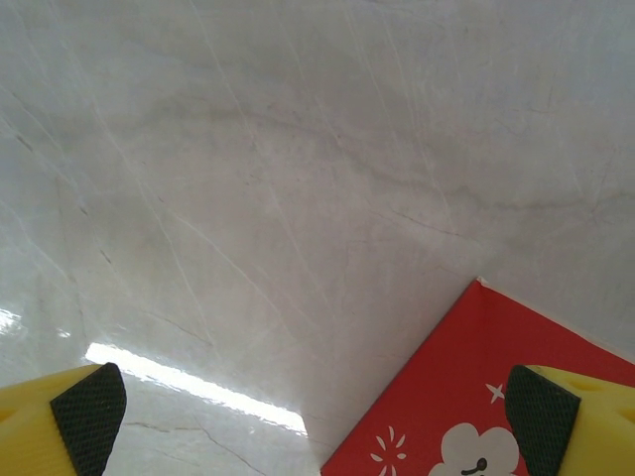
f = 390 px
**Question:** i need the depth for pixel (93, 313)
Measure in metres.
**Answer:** 0.127m.

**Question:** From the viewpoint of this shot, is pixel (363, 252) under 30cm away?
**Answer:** Yep.

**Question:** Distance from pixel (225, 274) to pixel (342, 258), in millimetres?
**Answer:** 43mm.

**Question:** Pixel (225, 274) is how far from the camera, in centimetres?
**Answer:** 13.5cm.

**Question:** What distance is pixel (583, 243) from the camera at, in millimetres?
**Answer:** 176mm.

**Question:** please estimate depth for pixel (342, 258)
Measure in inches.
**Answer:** 5.7in.

